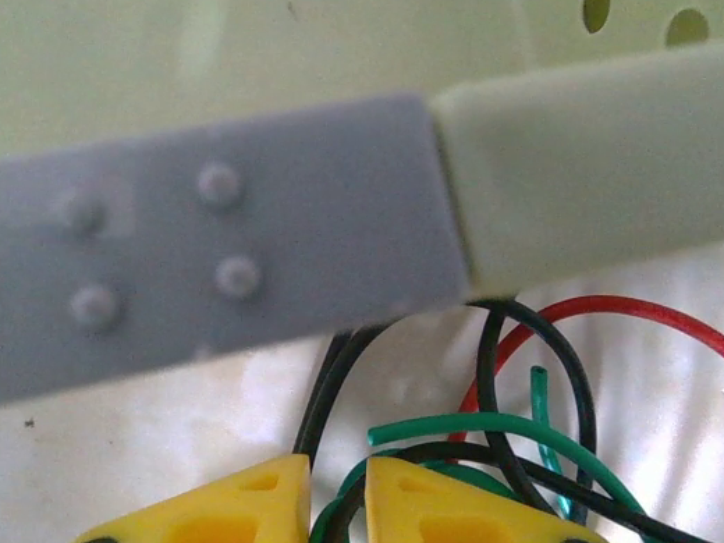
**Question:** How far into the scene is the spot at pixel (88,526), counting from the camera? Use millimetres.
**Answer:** 99 millimetres

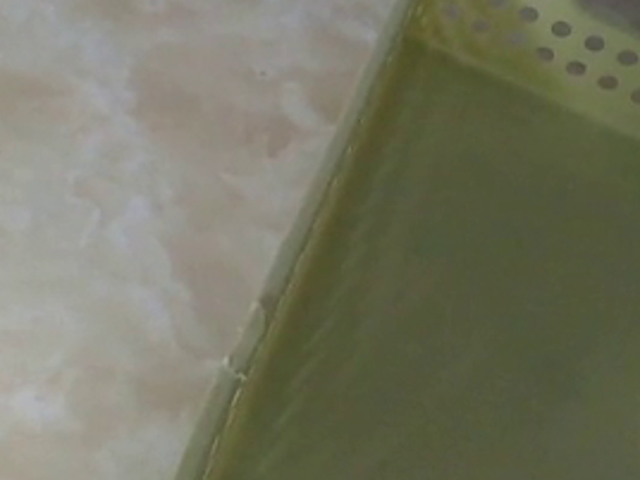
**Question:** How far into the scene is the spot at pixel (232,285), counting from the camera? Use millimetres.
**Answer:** 338 millimetres

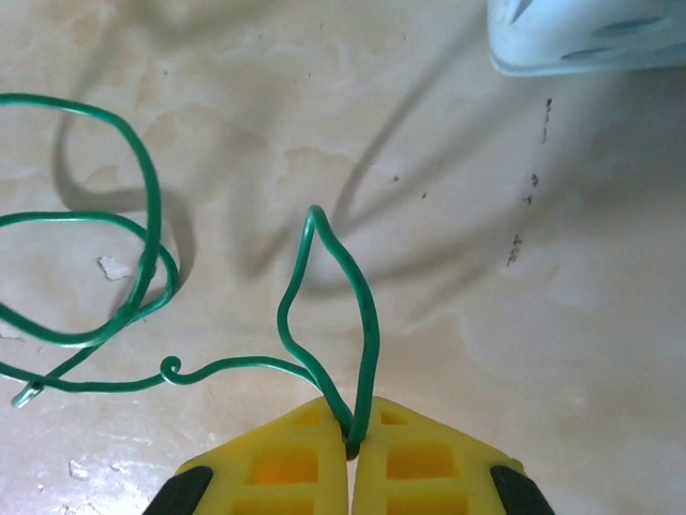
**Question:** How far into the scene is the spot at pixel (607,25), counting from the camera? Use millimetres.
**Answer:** 80 millimetres

